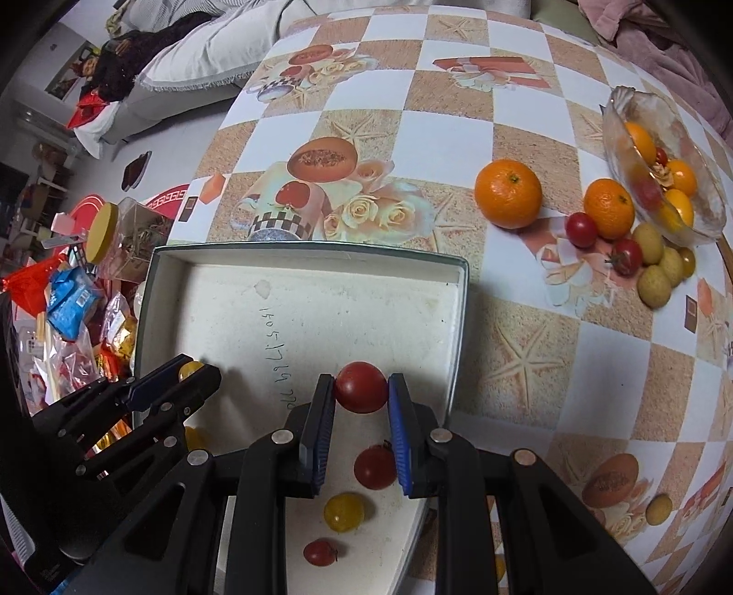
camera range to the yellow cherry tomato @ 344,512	123 millimeters
